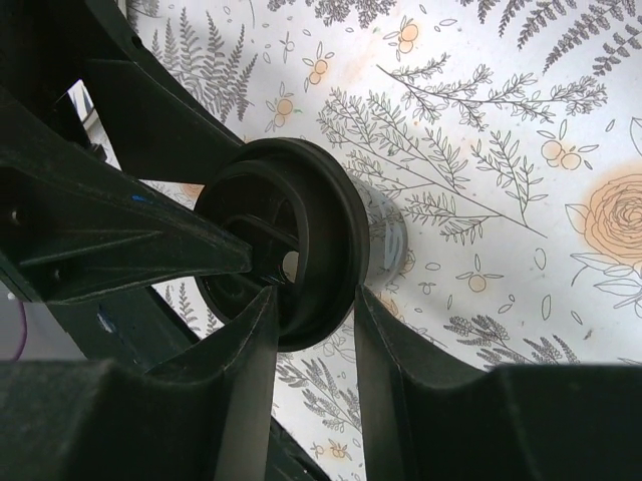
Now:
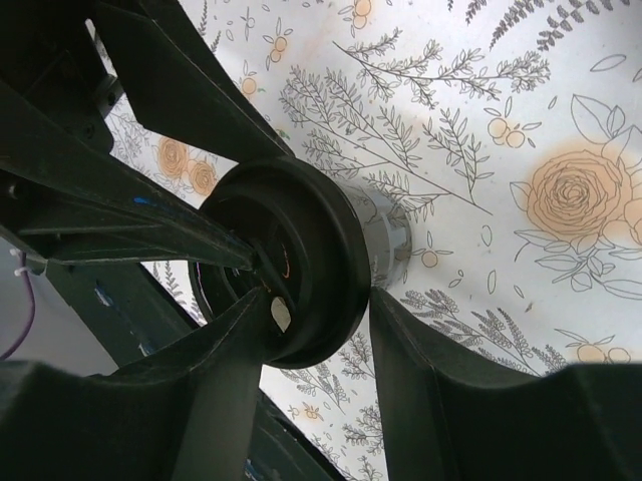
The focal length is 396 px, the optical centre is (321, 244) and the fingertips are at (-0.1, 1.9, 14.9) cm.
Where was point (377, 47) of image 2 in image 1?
[424, 71]
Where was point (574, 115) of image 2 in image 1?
[633, 138]
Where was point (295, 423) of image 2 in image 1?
[318, 463]
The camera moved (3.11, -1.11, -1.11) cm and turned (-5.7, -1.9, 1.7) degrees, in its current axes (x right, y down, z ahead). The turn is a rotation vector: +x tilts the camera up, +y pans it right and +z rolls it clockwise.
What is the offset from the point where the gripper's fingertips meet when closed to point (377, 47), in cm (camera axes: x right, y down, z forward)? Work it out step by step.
Match in image 1: (424, 71)
Lens distortion: small
Corrected for the turn = (424, 71) rotated by (5.7, 1.9, -1.7) degrees = (438, 16)
Parallax in x = 438 - 377 = 61 px
Pixels from centre = 438 - 321 = 117 px
Depth = (focal length * move right - pixels from centre * move ahead) / parallax = (396 * 3.11 - 117 * (-1.11)) / 61 = (1231.56 - (-129.87)) / 61 = 1361.43 / 61 = 22.3 cm
Right of the camera = (x - centre x) * depth / focal length = (377 - 321) * 22.3 / 396 = 3.2 cm
Down from the camera = (y - centre y) * depth / focal length = (47 - 244) * 22.3 / 396 = -11.1 cm
Offset = (right, down, depth) - fingertips = (3.2, -11.1, 22.3) - (-0.1, 1.9, 14.9) = (3.3, -13.0, 7.4) cm
If I closed now, would that point be between the fingertips? no
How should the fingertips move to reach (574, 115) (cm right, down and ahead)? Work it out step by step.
Match in image 1: (633, 138)
Lens distortion: small
Corrected for the turn = (633, 138) rotated by (5.7, 1.9, -1.7) degrees = (662, 81)
Parallax in x = 662 - 574 = 88 px
Pixels from centre = 662 - 321 = 341 px
Depth = (focal length * move right - pixels from centre * move ahead) / parallax = (396 * 3.11 - 341 * (-1.11)) / 88 = (1231.56 - (-378.51)) / 88 = 1610.07 / 88 = 18.3 cm
Right of the camera ~ 11.9 cm
Down from the camera ~ -6.1 cm
Offset = (right, down, depth) - fingertips = (11.9, -6.1, 18.3) - (-0.1, 1.9, 14.9) = (12.0, -8.0, 3.4) cm
If I closed now, would that point be between the fingertips? no
